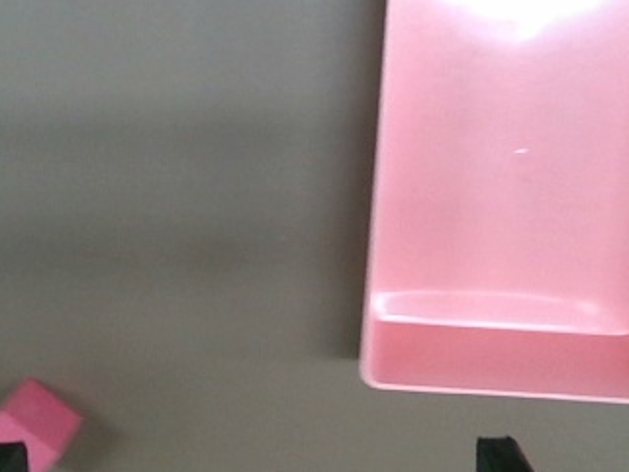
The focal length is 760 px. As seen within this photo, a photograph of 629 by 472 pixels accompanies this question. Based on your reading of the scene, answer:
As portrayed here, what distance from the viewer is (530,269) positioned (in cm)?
64.0

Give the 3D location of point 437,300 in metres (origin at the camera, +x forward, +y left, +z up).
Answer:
(0.651, -0.104, -0.054)

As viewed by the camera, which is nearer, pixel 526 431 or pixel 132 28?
pixel 132 28

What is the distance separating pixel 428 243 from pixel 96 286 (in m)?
0.285

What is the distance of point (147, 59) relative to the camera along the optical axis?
1.959 feet

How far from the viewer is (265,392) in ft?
2.231

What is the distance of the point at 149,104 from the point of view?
0.608m

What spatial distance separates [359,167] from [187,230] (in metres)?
0.154

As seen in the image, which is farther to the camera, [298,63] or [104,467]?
[104,467]

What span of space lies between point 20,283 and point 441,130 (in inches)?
15.03

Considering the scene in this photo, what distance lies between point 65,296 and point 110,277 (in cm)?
4.5

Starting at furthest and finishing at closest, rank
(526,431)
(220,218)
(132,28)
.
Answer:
(526,431), (220,218), (132,28)

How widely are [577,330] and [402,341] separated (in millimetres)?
152

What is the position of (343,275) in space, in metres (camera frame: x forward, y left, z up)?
(0.645, -0.024, -0.032)

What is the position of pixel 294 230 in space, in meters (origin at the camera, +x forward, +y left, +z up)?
(0.635, 0.017, 0.006)

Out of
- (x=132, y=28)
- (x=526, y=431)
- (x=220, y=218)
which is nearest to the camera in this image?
(x=132, y=28)

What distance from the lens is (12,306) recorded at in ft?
2.178

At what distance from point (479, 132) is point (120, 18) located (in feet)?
0.985

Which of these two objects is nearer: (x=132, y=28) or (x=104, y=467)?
(x=132, y=28)

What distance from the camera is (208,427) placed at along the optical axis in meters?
0.692

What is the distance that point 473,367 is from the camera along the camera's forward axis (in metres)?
0.596

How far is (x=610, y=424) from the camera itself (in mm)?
679

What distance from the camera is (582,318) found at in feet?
2.133
